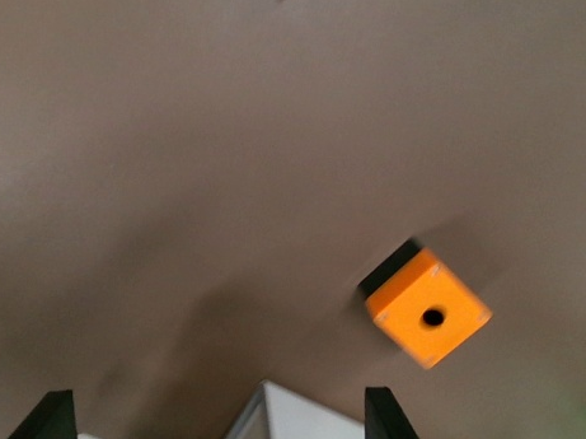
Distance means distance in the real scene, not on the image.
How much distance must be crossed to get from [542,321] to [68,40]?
20.80 inches

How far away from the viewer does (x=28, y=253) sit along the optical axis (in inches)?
17.36

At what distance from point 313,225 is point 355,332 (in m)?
0.13

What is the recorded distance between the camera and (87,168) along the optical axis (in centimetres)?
42.2

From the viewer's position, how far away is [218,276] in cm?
47.1

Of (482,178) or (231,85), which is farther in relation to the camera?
(482,178)

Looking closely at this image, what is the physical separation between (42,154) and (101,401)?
0.870 ft

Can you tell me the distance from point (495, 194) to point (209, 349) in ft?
1.04

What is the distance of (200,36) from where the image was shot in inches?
15.67

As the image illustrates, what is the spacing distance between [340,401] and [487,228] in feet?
0.78

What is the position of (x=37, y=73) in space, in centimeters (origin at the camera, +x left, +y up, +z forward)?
(21.3, 12.2, 39.1)

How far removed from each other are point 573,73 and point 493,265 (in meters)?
0.19

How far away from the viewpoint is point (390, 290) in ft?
1.45

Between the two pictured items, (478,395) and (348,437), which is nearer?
(348,437)

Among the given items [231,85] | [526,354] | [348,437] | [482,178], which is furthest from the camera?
[526,354]

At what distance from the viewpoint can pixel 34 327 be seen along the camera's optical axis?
1.529 feet

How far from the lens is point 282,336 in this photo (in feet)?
1.64

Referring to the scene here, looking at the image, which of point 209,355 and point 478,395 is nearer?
point 209,355

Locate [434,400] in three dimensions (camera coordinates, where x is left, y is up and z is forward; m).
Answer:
(-0.153, -0.197, 0.549)

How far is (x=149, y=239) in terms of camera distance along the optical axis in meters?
0.45

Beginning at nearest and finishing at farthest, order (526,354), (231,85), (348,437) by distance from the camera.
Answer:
(231,85), (348,437), (526,354)

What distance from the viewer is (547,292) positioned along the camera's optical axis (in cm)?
51.9

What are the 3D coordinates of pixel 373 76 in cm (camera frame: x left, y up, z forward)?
(-6.8, 12.2, 42.6)
